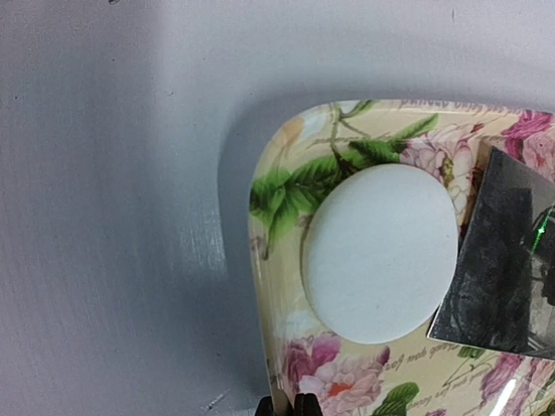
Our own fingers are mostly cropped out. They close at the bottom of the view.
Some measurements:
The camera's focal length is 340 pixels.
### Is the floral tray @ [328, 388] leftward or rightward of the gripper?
right

